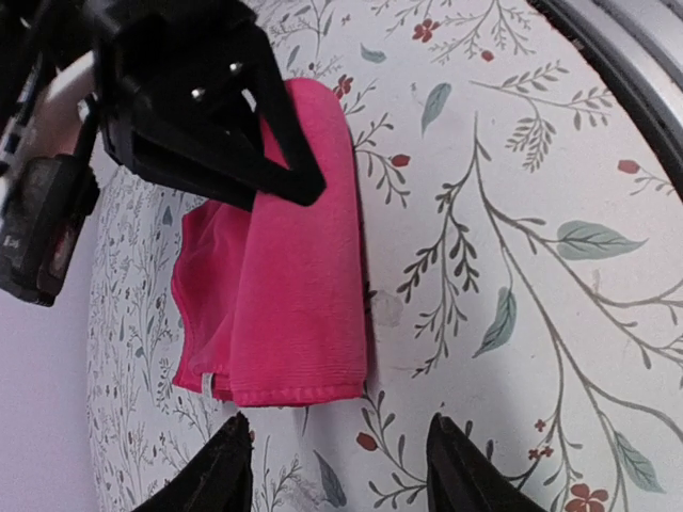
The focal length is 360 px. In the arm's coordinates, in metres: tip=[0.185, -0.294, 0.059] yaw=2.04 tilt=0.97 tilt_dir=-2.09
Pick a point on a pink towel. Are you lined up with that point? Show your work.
Pink towel: at (269, 277)
Spot straight below the gripper: (426, 412)
Offset right in the image: about -0.041 m
Offset up in the image: about 0.054 m
Image right, in the arm's axes = (cos(yaw), sin(yaw)) = (cos(2.04), sin(2.04)) = (-0.452, 0.892)
Image up, in the arm's axes = (-sin(yaw), cos(yaw)) = (-0.892, -0.452)
Move = offset right * image right + offset up * image up = -0.041 * (-0.452, 0.892) + 0.054 * (-0.892, -0.452) = (-0.030, -0.061) m
Goal = tip + move = (0.185, -0.294) + (-0.030, -0.061) = (0.155, -0.355) m
Length of the move = sqrt((-0.030)^2 + (-0.061)^2) = 0.068 m
Lined up (within 0.02 m)? 0.068 >= 0.02, so no
